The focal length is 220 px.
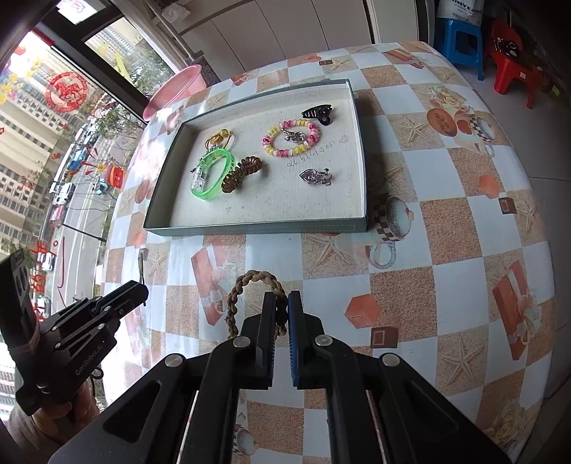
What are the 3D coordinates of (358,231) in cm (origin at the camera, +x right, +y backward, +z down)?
(7.5, -20.0, -1.1)

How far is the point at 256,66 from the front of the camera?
1115 millimetres

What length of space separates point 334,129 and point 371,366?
261 mm

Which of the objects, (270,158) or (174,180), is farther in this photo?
(174,180)

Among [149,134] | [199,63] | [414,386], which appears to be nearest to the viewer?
[414,386]

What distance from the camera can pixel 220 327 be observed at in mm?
228

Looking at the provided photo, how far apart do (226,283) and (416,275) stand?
0.20 m

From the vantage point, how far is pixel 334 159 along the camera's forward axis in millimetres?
232

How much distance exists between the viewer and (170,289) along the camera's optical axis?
0.884 feet

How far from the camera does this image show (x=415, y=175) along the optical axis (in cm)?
19.5

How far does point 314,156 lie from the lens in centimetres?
24.2

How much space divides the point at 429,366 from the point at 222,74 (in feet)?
5.63

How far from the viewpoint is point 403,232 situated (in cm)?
18.7

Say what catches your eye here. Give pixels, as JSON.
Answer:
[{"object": "braided bracelet", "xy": [246, 296]}]

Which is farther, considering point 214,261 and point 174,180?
point 174,180

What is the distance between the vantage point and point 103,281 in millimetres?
330

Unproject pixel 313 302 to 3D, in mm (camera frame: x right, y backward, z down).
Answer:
(32, -202, 56)

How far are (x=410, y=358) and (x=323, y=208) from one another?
0.564 ft
